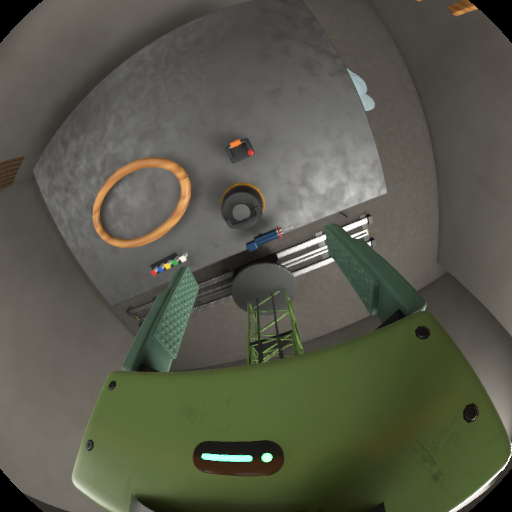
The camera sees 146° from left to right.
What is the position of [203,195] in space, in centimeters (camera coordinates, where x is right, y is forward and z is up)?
(-18.3, 66.0, 21.0)

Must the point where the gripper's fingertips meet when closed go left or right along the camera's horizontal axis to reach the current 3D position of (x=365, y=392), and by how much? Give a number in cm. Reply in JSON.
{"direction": "right", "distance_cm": 2.1}

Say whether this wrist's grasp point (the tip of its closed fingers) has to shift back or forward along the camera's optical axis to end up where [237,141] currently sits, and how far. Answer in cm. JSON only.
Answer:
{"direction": "forward", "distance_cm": 33.7}

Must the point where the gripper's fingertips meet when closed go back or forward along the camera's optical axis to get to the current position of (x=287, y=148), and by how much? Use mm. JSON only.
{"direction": "forward", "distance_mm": 445}

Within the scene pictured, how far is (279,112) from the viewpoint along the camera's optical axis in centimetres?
53.3

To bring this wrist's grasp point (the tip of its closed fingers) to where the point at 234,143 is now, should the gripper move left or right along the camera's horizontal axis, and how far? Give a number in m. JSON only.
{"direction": "left", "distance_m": 0.059}

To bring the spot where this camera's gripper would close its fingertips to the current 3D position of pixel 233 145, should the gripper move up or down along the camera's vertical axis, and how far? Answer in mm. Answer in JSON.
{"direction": "up", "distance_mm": 304}

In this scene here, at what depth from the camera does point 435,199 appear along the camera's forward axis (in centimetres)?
137.1

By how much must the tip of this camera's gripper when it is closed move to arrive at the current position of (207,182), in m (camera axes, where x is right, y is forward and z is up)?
(-0.166, 0.493, 0.253)

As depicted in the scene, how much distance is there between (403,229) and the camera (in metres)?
1.525

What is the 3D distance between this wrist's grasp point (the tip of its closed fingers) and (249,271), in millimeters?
1243

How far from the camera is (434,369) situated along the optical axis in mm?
26

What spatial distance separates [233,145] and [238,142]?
1.6cm

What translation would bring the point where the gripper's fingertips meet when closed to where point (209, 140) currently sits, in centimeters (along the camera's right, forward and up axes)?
(-15.4, 42.6, 38.1)

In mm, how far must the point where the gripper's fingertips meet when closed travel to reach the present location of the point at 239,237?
599

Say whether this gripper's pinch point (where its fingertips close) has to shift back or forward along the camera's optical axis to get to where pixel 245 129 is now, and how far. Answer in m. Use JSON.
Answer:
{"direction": "forward", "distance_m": 0.413}

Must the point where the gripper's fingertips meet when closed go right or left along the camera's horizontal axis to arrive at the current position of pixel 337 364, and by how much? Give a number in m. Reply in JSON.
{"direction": "right", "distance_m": 0.017}

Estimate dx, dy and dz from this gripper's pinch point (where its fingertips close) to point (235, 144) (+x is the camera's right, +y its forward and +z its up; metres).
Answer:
(-0.057, 0.341, 0.306)
